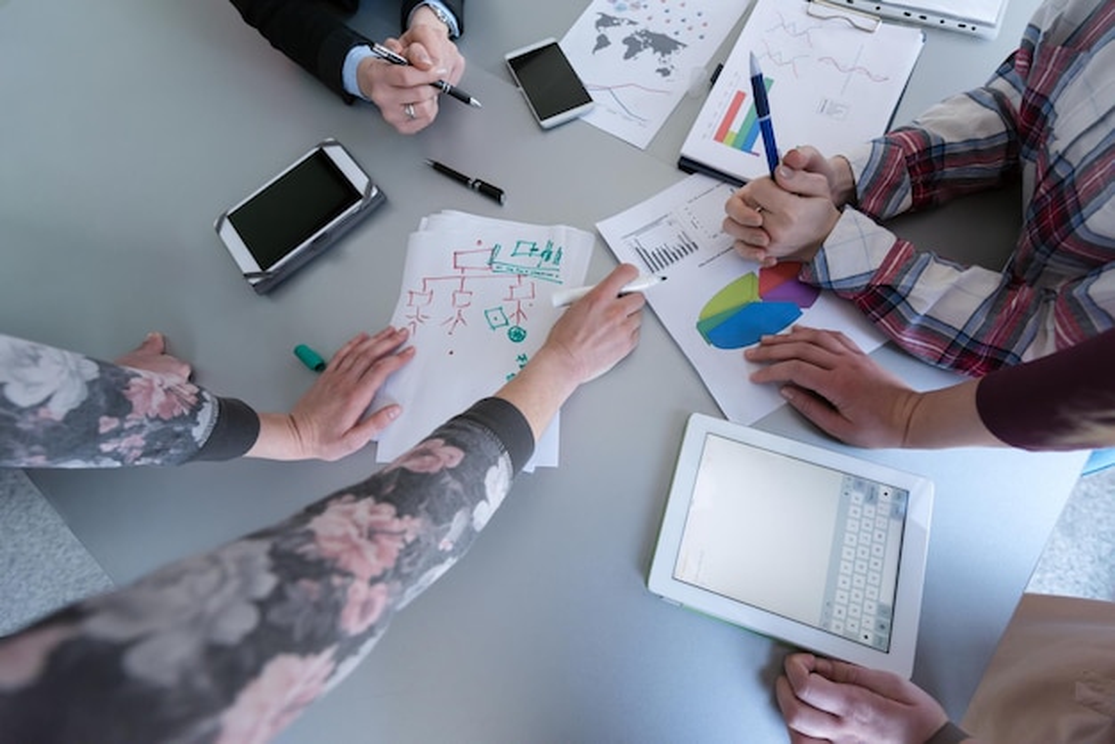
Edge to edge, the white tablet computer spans 171 millimeters.
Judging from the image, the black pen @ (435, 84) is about 133 millimeters long.
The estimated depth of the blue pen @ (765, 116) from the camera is 768 millimeters.
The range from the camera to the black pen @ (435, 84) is 873 millimeters.
